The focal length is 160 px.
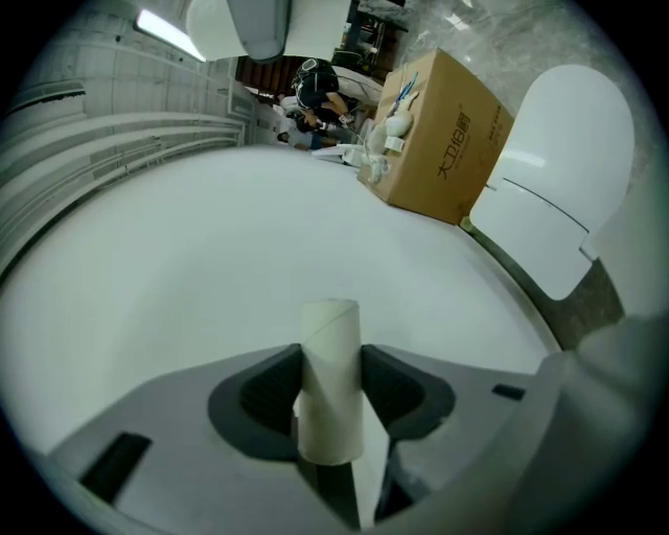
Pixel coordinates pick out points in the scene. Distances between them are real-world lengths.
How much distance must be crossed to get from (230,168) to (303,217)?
82.7 cm

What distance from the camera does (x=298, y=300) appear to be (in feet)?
0.77

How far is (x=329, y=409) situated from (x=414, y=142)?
875 millimetres

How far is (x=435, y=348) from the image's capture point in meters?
0.21

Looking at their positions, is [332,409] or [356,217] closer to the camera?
[332,409]

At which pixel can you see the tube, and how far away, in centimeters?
(330,381), 10.1 centimeters

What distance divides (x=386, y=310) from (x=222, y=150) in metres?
2.61

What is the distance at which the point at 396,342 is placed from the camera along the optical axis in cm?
21.0

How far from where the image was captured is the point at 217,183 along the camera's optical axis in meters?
0.57

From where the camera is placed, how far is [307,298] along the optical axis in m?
0.24

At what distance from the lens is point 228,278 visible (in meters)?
0.24

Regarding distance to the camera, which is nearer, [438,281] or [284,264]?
[284,264]

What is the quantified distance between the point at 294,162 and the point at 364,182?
27.09 inches

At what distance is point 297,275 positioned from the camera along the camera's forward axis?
273 mm

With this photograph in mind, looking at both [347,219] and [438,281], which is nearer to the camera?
[438,281]

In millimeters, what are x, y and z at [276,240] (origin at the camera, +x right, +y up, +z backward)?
(-128, 57, -334)

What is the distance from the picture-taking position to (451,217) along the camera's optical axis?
0.76 meters

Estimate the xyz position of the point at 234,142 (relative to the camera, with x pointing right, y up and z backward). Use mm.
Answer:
(-1899, 2366, -2235)
